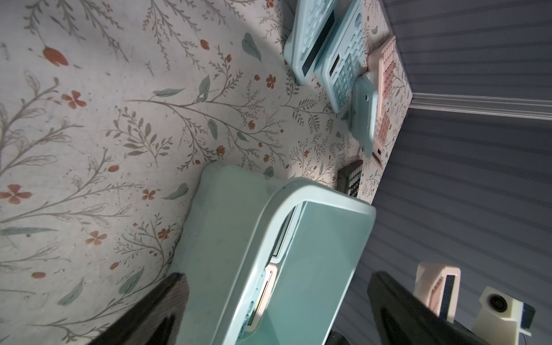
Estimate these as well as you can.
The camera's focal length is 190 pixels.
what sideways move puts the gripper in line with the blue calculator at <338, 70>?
9.9 centimeters right
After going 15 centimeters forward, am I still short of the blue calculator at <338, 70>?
yes
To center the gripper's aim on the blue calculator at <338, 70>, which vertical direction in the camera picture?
up
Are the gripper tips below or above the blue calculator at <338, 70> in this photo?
below
